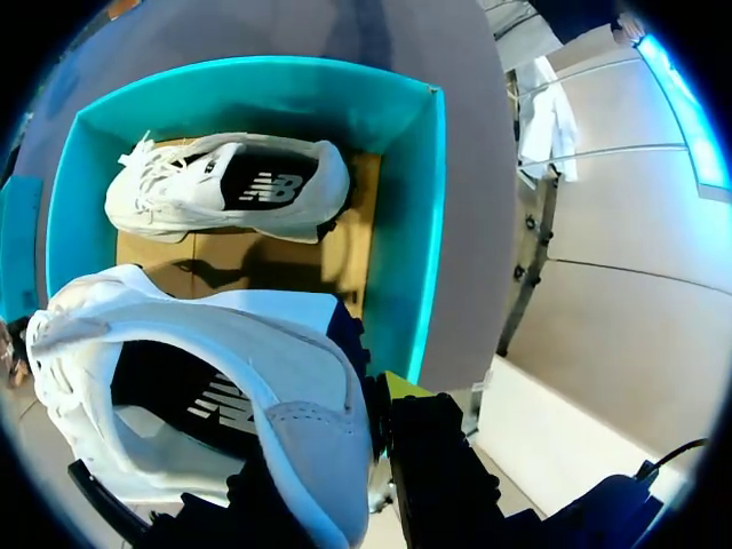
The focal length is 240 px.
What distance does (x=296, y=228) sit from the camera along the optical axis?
21.7 centimetres

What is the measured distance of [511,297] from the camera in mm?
1287

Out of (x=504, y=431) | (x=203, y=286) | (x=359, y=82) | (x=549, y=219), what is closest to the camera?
(x=359, y=82)

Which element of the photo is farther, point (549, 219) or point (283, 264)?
point (549, 219)

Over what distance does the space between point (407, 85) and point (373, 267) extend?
186 millimetres

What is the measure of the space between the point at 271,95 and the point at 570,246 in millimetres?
1575

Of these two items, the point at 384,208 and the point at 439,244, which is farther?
the point at 384,208

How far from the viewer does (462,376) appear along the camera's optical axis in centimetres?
35.0

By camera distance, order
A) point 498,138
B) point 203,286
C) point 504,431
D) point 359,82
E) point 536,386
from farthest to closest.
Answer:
1. point 504,431
2. point 536,386
3. point 498,138
4. point 203,286
5. point 359,82

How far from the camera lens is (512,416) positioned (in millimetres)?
958

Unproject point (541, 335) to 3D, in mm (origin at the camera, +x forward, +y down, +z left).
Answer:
(1038, 303, -969)

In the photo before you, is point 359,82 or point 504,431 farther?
point 504,431

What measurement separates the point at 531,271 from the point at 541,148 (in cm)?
80.1

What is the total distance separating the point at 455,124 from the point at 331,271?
0.282 m

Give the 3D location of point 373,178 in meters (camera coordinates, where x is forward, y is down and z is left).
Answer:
(0.267, -0.119, -0.011)

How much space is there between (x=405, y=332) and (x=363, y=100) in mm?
187

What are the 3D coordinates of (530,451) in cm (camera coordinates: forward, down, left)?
(77.8, 87.5, -84.9)

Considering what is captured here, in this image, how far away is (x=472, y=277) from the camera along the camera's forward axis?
32.6cm

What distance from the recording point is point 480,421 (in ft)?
4.186

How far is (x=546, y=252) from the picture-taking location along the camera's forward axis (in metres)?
1.239

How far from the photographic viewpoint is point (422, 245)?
0.158 meters

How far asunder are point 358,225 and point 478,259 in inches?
7.21

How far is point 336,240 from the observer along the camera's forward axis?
269mm
